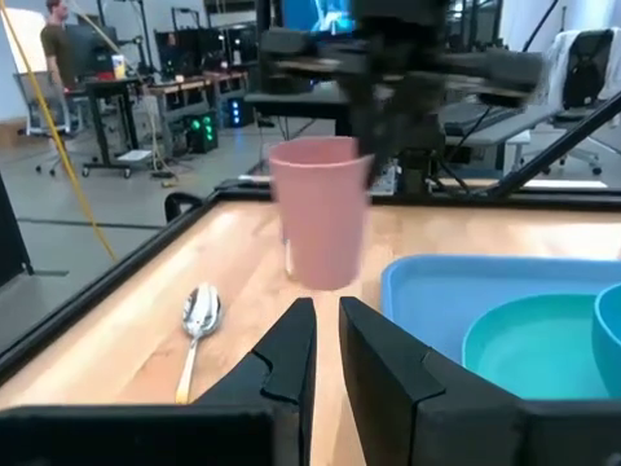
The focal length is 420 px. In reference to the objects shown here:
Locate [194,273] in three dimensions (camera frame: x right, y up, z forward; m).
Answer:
(-0.156, -0.055, 0.553)

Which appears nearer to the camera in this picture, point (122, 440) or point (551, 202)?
point (122, 440)

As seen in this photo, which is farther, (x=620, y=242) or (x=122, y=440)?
(x=620, y=242)

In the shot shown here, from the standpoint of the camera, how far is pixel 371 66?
27.9 centimetres

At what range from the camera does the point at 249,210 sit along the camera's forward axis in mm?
785

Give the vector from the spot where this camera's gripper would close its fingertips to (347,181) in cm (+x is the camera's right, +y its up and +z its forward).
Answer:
(2.1, 5.4, 17.4)

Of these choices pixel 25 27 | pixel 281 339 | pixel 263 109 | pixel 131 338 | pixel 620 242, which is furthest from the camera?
pixel 25 27

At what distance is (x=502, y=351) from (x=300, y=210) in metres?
0.225

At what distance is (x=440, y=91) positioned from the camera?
0.279 meters

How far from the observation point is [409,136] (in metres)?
0.291

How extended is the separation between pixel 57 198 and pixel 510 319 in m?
4.349

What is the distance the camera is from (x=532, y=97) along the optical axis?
10.45 inches

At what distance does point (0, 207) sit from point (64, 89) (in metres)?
2.489

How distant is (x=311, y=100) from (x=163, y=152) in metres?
4.003

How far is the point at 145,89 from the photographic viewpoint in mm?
4512

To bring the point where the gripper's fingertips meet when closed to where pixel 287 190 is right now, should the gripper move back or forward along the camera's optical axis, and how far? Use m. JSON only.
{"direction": "forward", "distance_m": 0.181}

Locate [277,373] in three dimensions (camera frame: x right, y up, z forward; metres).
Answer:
(-0.005, -0.022, 0.066)

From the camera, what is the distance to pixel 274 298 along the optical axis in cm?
49.2

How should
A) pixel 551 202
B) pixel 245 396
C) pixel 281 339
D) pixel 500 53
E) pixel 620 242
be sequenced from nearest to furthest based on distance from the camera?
pixel 245 396
pixel 281 339
pixel 500 53
pixel 620 242
pixel 551 202

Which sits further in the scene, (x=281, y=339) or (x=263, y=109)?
(x=263, y=109)

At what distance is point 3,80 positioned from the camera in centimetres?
486.2

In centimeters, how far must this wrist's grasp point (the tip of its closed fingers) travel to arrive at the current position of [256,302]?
38.7

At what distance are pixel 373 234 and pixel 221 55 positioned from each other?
484.8cm

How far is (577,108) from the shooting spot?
9.383 feet

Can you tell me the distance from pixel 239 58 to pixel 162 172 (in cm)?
168.8

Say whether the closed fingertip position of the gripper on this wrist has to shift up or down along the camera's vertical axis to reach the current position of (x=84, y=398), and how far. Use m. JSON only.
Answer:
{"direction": "down", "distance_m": 0.123}

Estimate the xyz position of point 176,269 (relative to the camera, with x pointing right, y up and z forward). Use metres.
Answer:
(-0.186, -0.051, 0.567)
